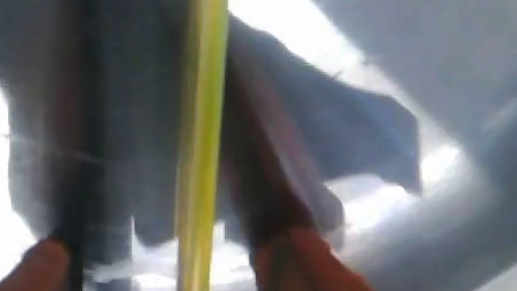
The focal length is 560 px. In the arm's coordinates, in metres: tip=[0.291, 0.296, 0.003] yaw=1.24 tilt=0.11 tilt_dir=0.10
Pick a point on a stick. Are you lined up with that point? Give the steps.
Stick: pixel (202, 158)
Where the gripper would land: (178, 246)
Gap right in the picture ≈ 0.004 m
Gap up in the picture ≈ 0.029 m
Picture right, in the arm's axes = (cos(yaw), sin(yaw)) = (cos(1.24), sin(1.24)) = (0.325, 0.946)
Picture up, in the arm's axes = (-sin(yaw), cos(yaw)) = (-0.946, 0.325)
Move = gap right × picture right + gap up × picture up = 0.004 × (0.325, 0.946) + 0.029 × (-0.946, 0.325) = (-0.026, 0.013) m
Target = tip + move = (0.291, 0.296) + (-0.026, 0.013) = (0.265, 0.309) m
Distance to move = √((-0.026)² + 0.013²) = 0.029 m
Lined up (within 0.02 m)? 0.029 ≥ 0.02, so no
